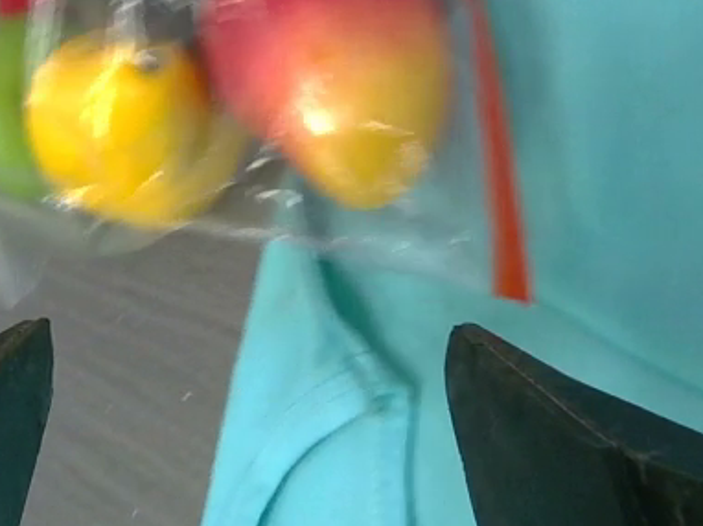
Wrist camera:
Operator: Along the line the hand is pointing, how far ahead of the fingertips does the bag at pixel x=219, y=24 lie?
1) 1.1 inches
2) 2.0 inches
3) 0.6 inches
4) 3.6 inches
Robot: 4) 3.6 inches
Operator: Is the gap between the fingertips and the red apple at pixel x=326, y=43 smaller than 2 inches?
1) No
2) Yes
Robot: 1) No
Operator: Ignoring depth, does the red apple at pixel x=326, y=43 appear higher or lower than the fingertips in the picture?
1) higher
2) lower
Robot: 1) higher
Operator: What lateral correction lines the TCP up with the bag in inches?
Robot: 0.3 inches left
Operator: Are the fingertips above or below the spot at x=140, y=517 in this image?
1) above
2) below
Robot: 1) above
